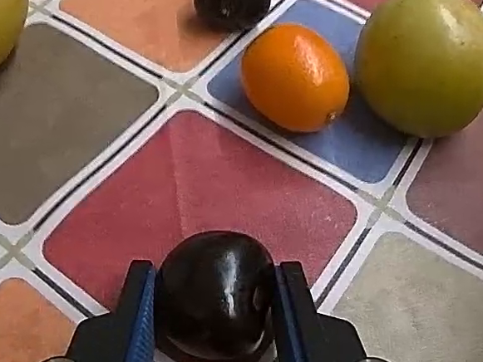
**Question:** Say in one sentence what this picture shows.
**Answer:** A gripper is positioned around a shiny dark round object on a surface patterned with colored squares, with an orange fruit-like object and yellow-green round ones nearby.

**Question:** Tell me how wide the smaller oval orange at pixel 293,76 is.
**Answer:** 1.3 in.

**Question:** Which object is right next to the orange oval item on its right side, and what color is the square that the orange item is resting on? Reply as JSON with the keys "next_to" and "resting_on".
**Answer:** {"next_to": "yellow-green round fruit", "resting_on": "blue square"}

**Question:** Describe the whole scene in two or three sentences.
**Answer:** Several smooth, fruit-like objects lie on a surface with a pattern of red, blue, orange, brown and grayish squares separated by pale and dark lines. A gripper with dark fingers and blue inner edges reaches in from the bottom, with a glossy dark round object between its fingers. Farther back are an orange oval object, another dark object cut off at the top, and yellow-green round objects at the right and left edges.

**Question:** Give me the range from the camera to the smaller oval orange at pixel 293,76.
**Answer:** 5.7 in.

